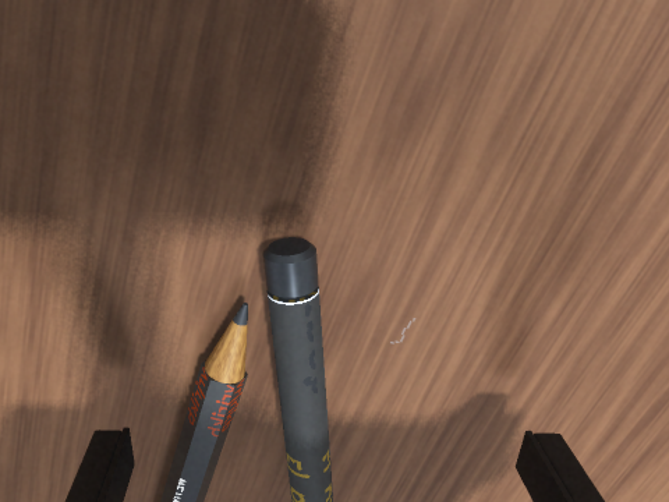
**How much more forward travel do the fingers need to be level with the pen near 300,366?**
about 0.5 cm

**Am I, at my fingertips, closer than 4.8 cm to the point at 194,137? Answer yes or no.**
no

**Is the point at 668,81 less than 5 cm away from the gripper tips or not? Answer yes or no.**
no

